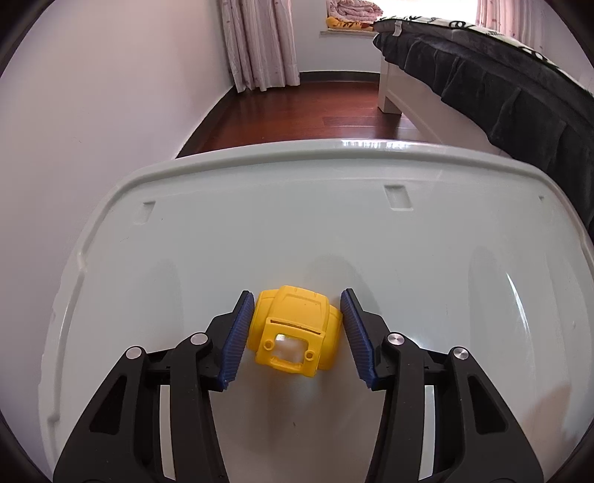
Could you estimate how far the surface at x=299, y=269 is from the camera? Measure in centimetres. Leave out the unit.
14.1
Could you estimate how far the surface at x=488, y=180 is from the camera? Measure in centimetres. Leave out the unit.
18.0
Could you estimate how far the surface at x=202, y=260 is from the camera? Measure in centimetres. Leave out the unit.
15.0
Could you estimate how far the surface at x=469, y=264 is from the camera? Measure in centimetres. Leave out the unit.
13.0
